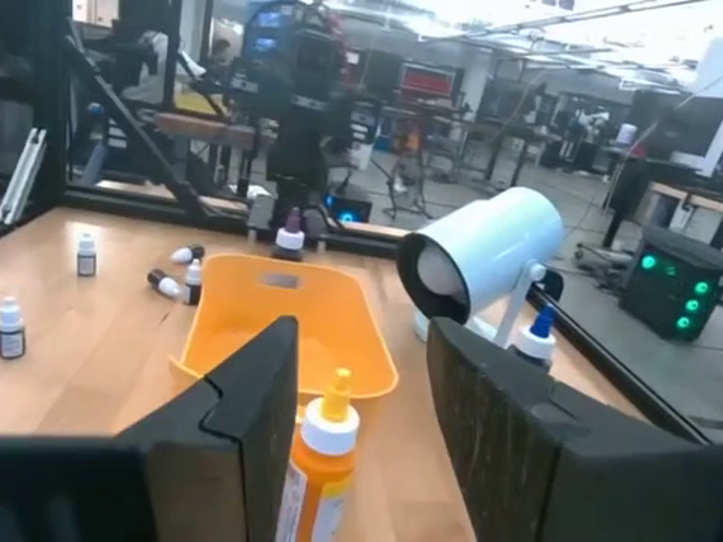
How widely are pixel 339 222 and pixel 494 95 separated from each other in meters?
3.933

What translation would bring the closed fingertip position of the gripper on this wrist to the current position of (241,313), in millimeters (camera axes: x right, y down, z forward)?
(-112, 22, 334)

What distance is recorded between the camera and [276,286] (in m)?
0.444

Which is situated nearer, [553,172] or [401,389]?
[401,389]

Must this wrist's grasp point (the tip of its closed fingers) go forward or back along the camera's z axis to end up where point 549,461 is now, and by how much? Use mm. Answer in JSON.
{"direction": "back", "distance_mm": 47}

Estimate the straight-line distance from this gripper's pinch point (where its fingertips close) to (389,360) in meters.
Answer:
0.229

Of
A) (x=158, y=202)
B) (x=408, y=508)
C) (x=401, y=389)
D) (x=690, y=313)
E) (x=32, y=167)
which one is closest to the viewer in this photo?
(x=408, y=508)

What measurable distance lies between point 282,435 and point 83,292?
482mm

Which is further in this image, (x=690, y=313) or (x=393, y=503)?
(x=690, y=313)

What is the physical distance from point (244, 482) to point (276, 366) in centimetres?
2.2

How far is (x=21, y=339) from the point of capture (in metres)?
0.360

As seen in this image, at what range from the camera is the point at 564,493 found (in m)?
0.060

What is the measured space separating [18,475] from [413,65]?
4.491 metres

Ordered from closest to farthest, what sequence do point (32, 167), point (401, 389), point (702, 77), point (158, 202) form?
point (401, 389) → point (32, 167) → point (158, 202) → point (702, 77)

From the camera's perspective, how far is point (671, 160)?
145.83 inches

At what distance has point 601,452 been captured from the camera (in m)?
0.057

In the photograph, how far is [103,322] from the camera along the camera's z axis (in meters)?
0.437

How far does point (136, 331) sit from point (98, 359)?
5.3cm

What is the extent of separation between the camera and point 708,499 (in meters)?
0.041

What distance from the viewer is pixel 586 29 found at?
4158 mm

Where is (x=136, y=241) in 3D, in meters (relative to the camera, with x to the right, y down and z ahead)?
(-0.312, -0.041, 0.645)

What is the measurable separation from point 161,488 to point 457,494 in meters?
0.352

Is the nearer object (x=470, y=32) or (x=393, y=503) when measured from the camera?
(x=393, y=503)

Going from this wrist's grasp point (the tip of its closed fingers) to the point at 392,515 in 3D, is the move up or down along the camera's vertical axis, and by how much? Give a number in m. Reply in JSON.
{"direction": "down", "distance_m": 0.139}

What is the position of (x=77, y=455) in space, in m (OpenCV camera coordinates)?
(-0.020, 0.013, 0.032)

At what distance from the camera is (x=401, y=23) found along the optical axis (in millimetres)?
4075

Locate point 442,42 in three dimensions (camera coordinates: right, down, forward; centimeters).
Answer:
(66.8, -192.5, 414.9)
